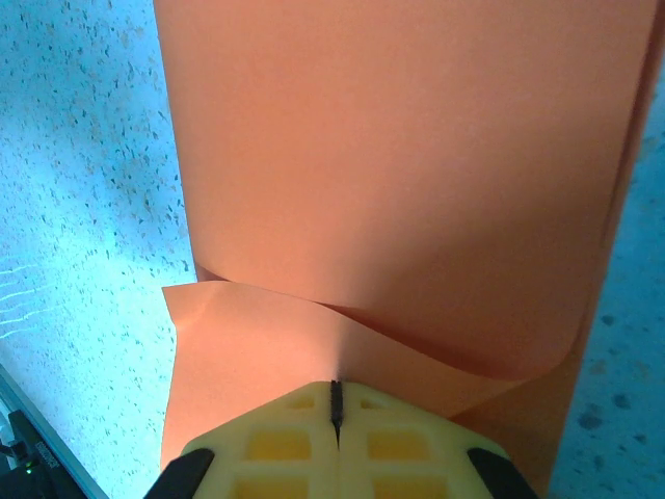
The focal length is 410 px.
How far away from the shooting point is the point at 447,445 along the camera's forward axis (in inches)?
2.48

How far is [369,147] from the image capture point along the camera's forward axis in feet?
0.236

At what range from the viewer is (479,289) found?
6.6 cm

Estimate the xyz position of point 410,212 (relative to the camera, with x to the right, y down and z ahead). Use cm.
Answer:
(1.3, -0.7, 7.0)

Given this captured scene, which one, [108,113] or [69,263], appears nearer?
[108,113]

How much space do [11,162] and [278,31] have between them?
0.214m

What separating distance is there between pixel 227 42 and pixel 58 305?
0.208 m

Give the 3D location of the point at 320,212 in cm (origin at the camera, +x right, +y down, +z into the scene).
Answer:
(-0.3, -0.8, 8.3)

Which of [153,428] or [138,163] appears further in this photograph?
[153,428]

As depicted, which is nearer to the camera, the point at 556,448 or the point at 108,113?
the point at 556,448

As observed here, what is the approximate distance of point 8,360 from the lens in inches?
15.36

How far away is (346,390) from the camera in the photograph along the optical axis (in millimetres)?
84

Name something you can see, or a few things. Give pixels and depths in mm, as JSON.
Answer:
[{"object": "paper", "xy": [395, 156], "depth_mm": 69}]

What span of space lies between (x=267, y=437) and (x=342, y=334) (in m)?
0.026

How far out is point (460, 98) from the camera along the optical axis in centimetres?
6.0

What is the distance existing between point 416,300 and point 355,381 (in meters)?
0.026

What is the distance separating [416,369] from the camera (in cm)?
7.8

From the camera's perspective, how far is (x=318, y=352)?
93 millimetres
